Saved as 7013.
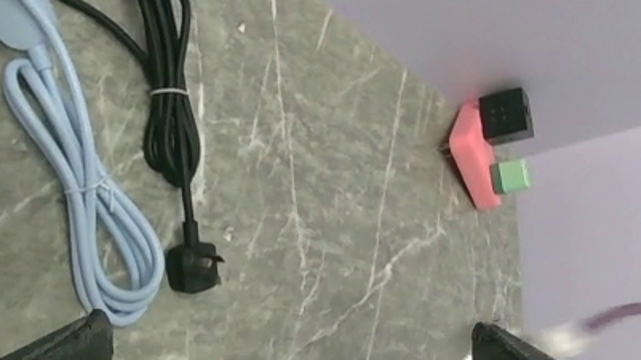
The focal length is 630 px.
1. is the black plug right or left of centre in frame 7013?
left
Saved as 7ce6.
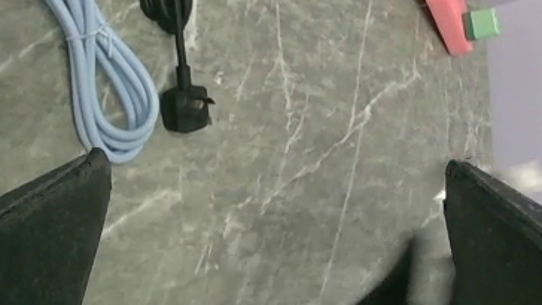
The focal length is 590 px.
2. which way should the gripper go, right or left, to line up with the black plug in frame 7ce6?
left
